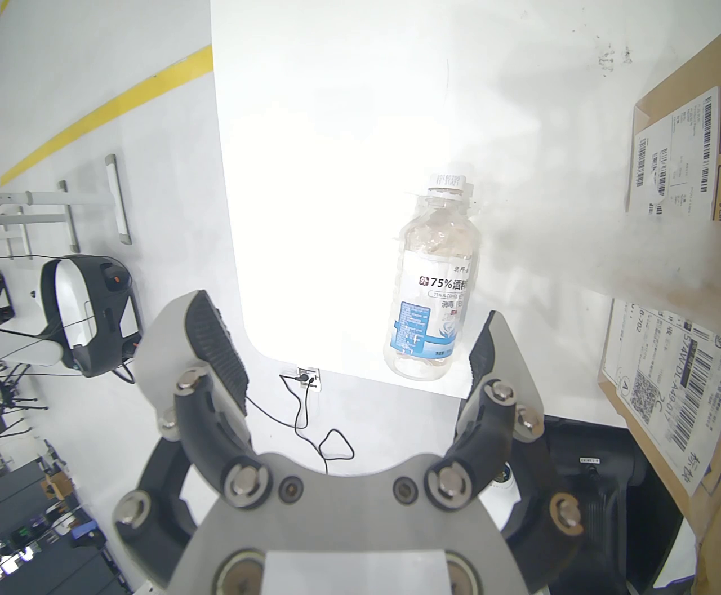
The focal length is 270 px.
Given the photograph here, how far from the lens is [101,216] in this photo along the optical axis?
60.17 inches

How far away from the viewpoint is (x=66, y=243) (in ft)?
5.765

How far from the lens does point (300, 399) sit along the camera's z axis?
1.195 metres

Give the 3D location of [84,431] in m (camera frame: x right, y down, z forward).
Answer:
(-2.702, 1.346, 2.506)

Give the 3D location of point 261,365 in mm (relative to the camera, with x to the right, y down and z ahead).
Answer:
(-423, 316, 1257)

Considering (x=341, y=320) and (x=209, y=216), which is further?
(x=209, y=216)

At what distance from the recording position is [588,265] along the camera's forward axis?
0.723ft

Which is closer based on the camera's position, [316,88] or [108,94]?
[316,88]

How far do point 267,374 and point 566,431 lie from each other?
43.69 inches

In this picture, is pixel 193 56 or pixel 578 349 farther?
pixel 193 56

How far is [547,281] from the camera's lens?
0.236 m

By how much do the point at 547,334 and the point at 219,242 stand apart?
4.179 feet

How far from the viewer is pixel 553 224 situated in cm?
22.3

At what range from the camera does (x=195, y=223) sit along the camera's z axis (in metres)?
1.242

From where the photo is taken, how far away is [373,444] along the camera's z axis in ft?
3.609

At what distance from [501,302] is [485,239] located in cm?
6.2

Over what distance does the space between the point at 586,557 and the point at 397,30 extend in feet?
3.289

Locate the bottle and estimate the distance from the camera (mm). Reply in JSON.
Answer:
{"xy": [431, 286], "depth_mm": 220}
